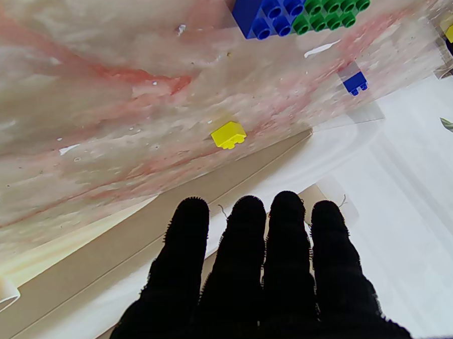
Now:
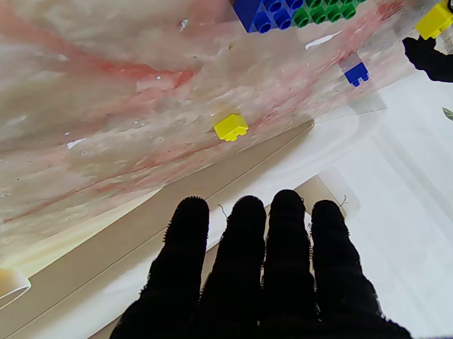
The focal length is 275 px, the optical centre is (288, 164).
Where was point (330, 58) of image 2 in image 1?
[329, 66]
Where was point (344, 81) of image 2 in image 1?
[342, 90]
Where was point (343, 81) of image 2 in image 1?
[342, 89]
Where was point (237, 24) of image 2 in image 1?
[236, 30]
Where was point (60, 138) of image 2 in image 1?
[52, 144]
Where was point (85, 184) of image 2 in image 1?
[78, 191]
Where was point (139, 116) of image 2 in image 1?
[135, 122]
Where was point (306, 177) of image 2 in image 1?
[304, 186]
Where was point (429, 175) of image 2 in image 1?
[427, 184]
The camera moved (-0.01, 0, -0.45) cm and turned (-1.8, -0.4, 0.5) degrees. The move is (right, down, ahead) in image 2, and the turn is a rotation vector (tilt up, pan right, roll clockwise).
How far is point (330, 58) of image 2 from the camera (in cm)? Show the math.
Same point in image 1: (329, 66)
Lens distortion: small
Corrected for the turn = (329, 66) rotated by (1.8, 0.4, -0.5) degrees = (331, 56)
Disparity in y = 56 - 58 = -2 px, too small to triangulate
Depth by eye ≈ 32.6 cm
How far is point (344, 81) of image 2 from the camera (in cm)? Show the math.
Same point in image 1: (342, 90)
Lens distortion: small
Corrected for the turn = (342, 90) rotated by (1.8, 0.4, -0.5) degrees = (344, 80)
Disparity in y = 80 - 81 = -1 px, too small to triangulate
Depth by eye ≈ 45.5 cm
